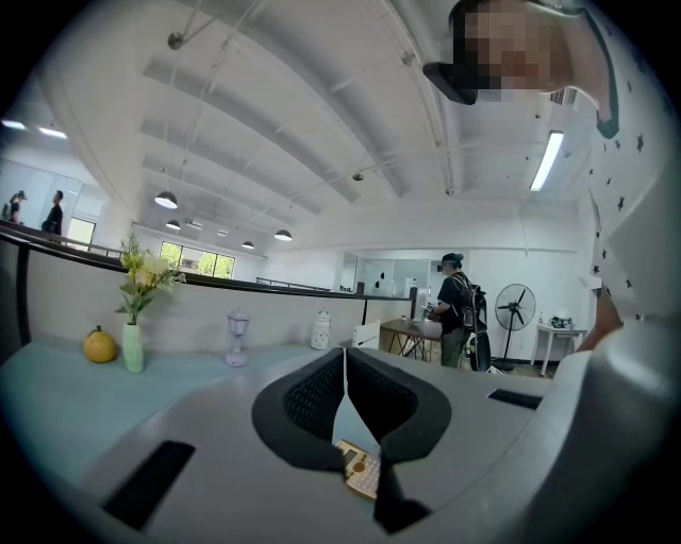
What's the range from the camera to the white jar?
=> Around 0.71 m.
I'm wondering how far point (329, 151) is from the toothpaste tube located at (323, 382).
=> No toothpaste tube in view, so I can't say.
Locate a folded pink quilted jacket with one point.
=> No folded pink quilted jacket in view, so I can't say.
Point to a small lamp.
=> (237, 337)
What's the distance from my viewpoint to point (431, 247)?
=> I'd say 3.21 m.
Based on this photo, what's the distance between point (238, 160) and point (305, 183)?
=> Just about 1.79 m.
